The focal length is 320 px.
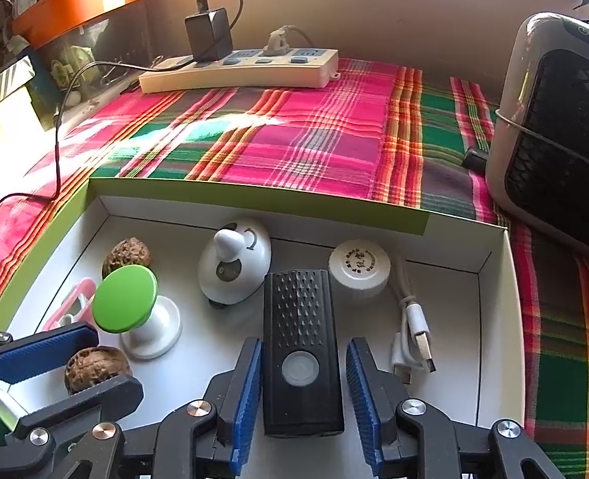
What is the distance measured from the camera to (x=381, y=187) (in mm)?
196

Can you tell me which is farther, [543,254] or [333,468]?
[543,254]

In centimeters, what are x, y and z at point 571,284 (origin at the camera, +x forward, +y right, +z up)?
(13.6, 16.3, -2.2)

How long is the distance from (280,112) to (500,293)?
23.3cm

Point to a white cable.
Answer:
(411,334)

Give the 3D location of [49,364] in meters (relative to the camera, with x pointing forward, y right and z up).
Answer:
(0.106, -0.112, -0.053)

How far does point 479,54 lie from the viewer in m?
0.330

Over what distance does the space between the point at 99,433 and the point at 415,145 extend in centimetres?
25.3

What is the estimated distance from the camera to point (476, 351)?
119mm

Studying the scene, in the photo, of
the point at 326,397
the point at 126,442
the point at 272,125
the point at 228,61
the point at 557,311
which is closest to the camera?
the point at 126,442

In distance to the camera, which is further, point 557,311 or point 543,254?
point 543,254

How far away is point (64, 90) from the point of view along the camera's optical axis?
0.420 meters

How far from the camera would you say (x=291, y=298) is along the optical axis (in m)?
0.121

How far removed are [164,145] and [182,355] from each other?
0.639 feet

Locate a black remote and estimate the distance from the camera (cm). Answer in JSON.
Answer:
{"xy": [301, 349], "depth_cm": 10.7}

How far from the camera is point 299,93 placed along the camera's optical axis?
0.301 meters

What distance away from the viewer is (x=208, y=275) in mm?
141

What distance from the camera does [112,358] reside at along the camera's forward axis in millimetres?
111

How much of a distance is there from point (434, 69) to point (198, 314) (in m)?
0.409
